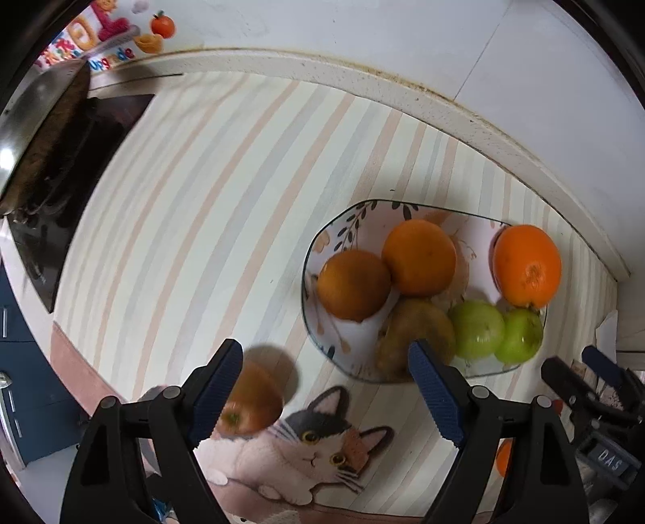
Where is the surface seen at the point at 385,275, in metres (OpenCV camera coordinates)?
(0.043, 0.002, 0.173)

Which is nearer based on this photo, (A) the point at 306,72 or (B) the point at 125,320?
(B) the point at 125,320

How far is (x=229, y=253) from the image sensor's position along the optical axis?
0.23m

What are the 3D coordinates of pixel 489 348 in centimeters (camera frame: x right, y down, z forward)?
(13.2, 6.0, 16.0)

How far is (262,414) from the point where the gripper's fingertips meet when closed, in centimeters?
8.6

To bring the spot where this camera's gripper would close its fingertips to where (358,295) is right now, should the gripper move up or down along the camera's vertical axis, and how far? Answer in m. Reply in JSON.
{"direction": "up", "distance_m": 0.020}

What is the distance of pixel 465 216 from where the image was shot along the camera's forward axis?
212 mm

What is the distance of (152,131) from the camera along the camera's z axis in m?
0.25

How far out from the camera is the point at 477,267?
0.737 ft

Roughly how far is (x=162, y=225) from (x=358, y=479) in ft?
1.15

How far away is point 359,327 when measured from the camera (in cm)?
21.1

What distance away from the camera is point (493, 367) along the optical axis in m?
0.19

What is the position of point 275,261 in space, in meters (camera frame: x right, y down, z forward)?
(-0.046, -0.011, 0.228)

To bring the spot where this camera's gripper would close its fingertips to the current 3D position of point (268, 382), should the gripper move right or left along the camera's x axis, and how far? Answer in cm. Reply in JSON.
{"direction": "left", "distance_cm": 4.4}

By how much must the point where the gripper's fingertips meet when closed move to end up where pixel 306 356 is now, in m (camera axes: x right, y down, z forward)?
(-0.016, 0.040, 0.085)

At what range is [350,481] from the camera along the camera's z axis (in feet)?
0.64

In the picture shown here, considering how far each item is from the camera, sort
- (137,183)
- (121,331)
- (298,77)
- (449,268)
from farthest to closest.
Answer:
(298,77) > (137,183) > (121,331) > (449,268)

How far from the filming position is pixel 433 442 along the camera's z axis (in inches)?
7.97

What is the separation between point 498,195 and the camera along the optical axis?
24.8cm

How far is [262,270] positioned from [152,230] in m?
0.14

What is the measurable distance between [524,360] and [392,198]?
0.702 ft

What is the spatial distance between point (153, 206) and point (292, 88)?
23.4cm

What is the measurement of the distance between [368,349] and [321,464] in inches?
5.33

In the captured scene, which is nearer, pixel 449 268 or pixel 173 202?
pixel 449 268

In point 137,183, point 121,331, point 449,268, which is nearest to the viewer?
point 449,268

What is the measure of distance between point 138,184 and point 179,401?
0.30m

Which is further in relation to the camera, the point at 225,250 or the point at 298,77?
the point at 298,77
